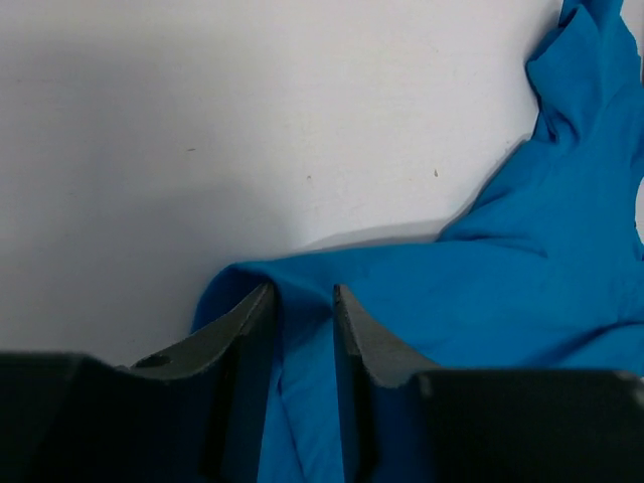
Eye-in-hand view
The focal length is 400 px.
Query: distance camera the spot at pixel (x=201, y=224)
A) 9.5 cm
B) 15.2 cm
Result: B
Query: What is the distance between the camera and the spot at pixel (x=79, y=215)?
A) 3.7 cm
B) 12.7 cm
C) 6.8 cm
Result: B
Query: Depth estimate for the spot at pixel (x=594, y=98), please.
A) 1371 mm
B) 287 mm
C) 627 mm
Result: B
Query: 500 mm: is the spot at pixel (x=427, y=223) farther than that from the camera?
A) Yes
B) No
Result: B
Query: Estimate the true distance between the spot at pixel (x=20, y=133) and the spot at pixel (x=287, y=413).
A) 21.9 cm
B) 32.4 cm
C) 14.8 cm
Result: C
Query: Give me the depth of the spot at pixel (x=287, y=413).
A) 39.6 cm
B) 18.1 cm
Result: B
